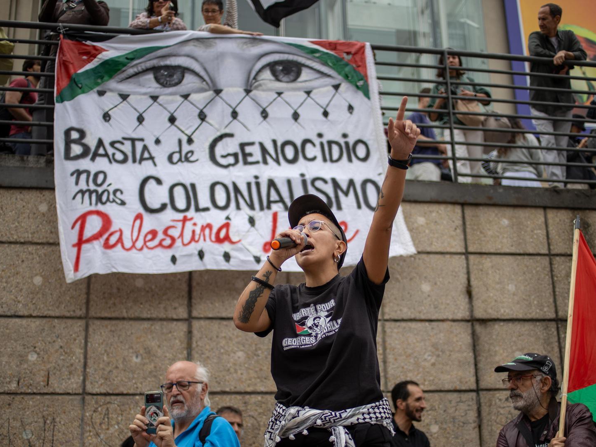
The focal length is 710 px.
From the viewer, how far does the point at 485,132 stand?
8121 mm

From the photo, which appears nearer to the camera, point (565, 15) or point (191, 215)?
point (191, 215)

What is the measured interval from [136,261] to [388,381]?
93.1 inches

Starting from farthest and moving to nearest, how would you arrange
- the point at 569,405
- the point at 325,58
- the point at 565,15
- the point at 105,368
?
1. the point at 565,15
2. the point at 325,58
3. the point at 105,368
4. the point at 569,405

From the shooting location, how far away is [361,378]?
9.44 ft

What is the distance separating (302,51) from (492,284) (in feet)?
9.33

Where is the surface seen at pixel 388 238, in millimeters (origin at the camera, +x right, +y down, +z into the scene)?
(385, 65, 3051)

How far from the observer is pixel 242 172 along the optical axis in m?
6.36

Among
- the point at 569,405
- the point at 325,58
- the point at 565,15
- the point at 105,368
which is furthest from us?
the point at 565,15

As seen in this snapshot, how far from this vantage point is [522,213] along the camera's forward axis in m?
6.94

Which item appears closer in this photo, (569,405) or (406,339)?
(569,405)

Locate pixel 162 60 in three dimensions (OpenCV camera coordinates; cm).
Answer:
(-125, -150, 660)

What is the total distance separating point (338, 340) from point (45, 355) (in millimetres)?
3653

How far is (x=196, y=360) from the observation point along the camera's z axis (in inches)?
234

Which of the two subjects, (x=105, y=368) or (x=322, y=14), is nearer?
(x=105, y=368)

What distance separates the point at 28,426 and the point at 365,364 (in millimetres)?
3729

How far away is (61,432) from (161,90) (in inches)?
120

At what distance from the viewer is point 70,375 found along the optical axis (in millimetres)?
5754

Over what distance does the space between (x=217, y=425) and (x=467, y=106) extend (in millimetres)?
5210

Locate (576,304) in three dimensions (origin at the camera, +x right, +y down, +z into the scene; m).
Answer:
(1.86, 0.54, 4.74)

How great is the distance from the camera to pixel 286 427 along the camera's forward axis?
2880 millimetres

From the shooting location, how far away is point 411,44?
11.4 m

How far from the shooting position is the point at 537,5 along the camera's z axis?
1109 centimetres
